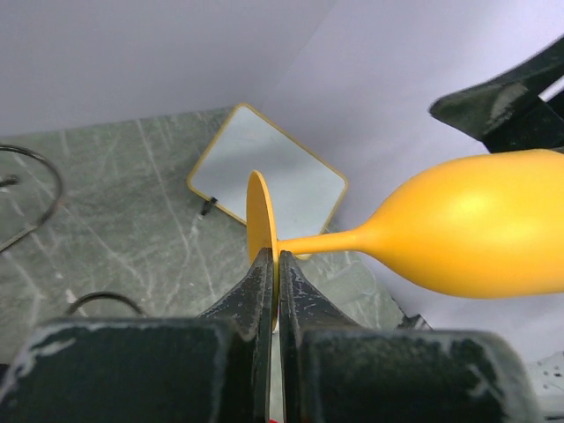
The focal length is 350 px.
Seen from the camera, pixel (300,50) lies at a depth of 0.860 m.
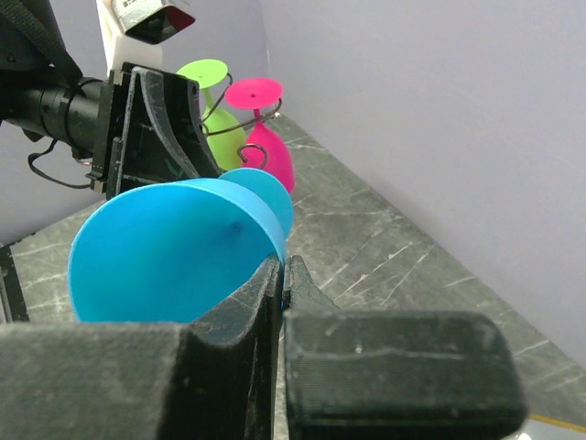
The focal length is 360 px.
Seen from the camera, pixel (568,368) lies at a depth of 0.563 m.
